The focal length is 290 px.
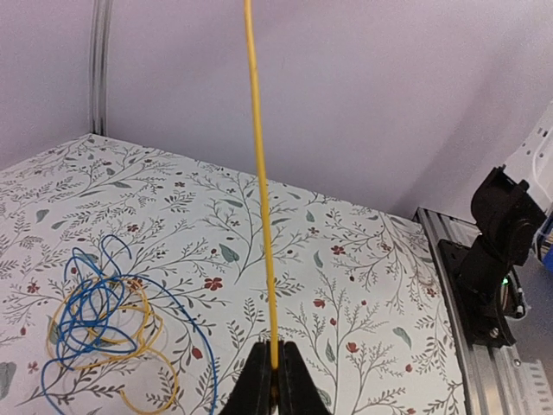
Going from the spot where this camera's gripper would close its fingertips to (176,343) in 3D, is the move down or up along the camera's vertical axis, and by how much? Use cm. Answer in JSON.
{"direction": "down", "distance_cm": 5.9}

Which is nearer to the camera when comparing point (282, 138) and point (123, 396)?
point (123, 396)

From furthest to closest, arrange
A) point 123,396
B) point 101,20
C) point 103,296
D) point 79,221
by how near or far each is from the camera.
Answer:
point 101,20 → point 79,221 → point 103,296 → point 123,396

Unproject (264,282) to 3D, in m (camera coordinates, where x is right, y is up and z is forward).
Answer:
(-0.009, -0.079, 0.287)

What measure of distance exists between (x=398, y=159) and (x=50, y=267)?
1.764 feet

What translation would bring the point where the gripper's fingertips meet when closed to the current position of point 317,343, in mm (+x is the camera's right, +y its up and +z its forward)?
(37, -68, 138)

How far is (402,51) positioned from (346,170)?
0.237 m

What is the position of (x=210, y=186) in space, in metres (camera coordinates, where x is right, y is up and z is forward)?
(-0.096, 0.026, 0.441)

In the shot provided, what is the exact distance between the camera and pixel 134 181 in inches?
16.21

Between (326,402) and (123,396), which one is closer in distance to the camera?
(123,396)

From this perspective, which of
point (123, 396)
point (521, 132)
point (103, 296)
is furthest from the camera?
point (521, 132)

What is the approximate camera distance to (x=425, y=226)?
1.492ft

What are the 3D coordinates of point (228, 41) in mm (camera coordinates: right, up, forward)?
(-81, 291, 473)

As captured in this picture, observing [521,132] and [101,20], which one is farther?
[101,20]

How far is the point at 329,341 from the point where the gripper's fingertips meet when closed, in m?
0.164

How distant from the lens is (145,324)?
21.4 centimetres

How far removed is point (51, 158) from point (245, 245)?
40.5 centimetres

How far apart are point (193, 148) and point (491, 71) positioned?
1.938ft

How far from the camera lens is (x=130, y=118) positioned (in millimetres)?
592

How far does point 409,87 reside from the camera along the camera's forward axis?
1.420ft

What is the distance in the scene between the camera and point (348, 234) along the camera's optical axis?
1.288 ft

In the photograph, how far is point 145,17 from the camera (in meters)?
0.481

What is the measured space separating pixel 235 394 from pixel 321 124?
19.13 inches

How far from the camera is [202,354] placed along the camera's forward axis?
0.203 meters

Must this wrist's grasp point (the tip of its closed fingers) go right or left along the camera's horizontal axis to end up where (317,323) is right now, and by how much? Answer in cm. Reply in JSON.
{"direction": "right", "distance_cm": 3.9}

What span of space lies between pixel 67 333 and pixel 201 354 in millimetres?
113

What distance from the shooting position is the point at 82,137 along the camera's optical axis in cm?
53.4
